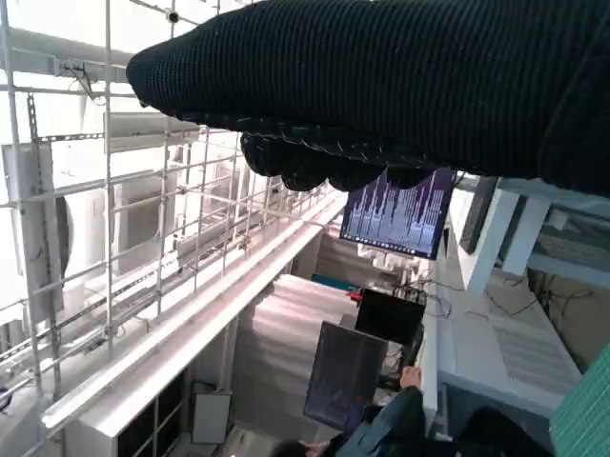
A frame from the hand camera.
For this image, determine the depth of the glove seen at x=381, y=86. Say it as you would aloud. Six centimetres
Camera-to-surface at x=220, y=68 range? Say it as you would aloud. Seven centimetres
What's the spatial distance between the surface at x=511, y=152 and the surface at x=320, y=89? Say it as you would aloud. Three centimetres
